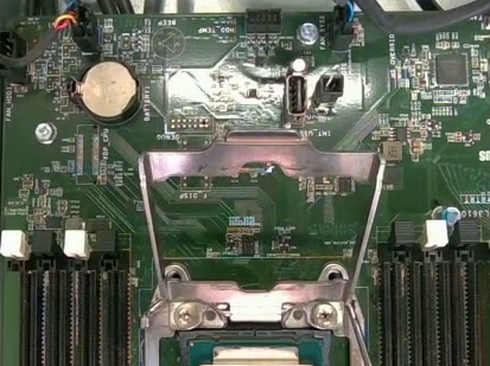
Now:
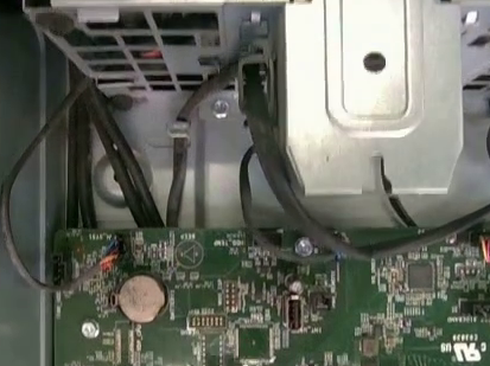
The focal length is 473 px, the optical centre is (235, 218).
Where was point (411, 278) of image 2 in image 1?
[439, 72]
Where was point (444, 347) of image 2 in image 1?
[483, 155]
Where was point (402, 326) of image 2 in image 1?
[431, 129]
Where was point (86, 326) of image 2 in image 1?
[40, 127]
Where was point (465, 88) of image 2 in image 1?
out of view
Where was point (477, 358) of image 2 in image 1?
out of view
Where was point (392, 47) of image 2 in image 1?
out of view
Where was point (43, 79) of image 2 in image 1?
out of view
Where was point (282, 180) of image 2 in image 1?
out of view
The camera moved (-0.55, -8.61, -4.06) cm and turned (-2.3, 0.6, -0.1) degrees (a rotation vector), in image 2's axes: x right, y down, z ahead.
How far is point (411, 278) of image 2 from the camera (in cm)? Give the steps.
In image 1: (439, 72)
Lens distortion: small
Corrected for the turn = (439, 72) rotated by (2.3, -0.6, 0.1) degrees = (436, 52)
Shift in y = 52 − 278 = -226 px
Pixels from centre = 52 − 218 = -166 px
Depth = (focal length × move down − pixels from centre × move ahead) / shift = (473 × (-8.61) − (-166) × (-4.06)) / (-226) = (-4072.53 − 673.96) / (-226) = -4746.49 / (-226) = 21.0 cm
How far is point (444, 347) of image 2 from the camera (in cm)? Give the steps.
In image 1: (483, 155)
Lens distortion: small
Corrected for the turn = (483, 155) rotated by (2.3, -0.6, 0.1) degrees = (478, 136)
Shift in y = 136 − 347 = -211 px
Pixels from centre = 136 − 218 = -82 px
Depth = (focal length × move down − pixels from centre × move ahead) / shift = (473 × (-8.61) − (-82) × (-4.06)) / (-211) = (-4072.53 − 332.92) / (-211) = -4405.45 / (-211) = 20.9 cm
